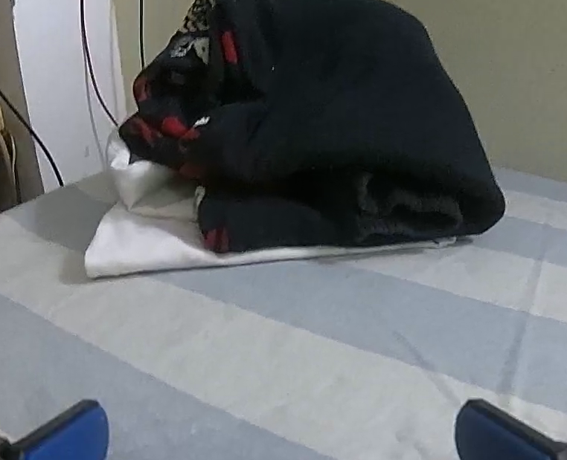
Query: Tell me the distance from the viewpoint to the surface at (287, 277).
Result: About 0.322 metres.
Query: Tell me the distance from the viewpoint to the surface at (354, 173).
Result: About 0.322 metres.
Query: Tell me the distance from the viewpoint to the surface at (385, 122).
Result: About 0.331 metres.
